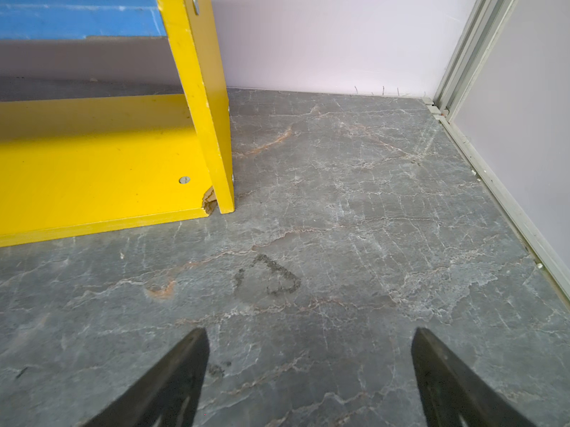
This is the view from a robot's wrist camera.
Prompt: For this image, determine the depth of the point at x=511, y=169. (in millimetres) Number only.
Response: 286

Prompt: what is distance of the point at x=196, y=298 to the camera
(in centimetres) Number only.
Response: 18.0

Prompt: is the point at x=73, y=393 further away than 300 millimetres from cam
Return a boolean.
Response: False

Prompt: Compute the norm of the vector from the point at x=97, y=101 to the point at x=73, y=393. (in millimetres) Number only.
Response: 305

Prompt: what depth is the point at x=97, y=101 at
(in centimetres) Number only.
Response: 32.1

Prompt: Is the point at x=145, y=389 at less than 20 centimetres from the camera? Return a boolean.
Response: True

